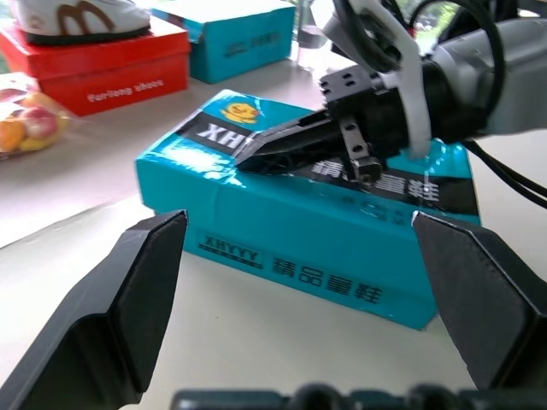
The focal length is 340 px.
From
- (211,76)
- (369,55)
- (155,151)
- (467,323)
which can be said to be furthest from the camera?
(211,76)

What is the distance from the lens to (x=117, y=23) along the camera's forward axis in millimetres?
383

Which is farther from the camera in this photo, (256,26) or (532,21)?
(256,26)

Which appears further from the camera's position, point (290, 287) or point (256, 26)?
point (256, 26)

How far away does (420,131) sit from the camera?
0.188 metres

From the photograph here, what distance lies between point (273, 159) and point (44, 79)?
30.6cm

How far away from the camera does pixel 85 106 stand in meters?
0.406

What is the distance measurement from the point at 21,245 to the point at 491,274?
1.023ft

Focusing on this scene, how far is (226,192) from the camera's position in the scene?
21.1 centimetres

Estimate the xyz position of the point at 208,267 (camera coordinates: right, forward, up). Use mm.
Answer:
(-49, 258, -47)

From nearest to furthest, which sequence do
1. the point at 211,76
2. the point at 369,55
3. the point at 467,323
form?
1. the point at 467,323
2. the point at 369,55
3. the point at 211,76

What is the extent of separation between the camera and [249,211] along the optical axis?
0.699 feet

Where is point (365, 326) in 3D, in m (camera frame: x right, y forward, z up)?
(0.064, 0.232, -0.083)

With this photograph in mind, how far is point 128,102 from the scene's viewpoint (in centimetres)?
44.8

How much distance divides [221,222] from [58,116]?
25.2 cm

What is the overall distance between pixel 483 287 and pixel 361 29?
13.1cm

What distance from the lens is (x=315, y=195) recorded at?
0.681 ft

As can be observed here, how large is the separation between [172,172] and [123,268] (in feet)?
0.511

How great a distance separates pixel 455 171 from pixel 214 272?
0.616ft

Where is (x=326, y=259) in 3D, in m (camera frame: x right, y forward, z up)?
(0.034, 0.217, -0.034)

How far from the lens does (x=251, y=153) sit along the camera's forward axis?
21.1 centimetres

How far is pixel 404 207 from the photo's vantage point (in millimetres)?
205
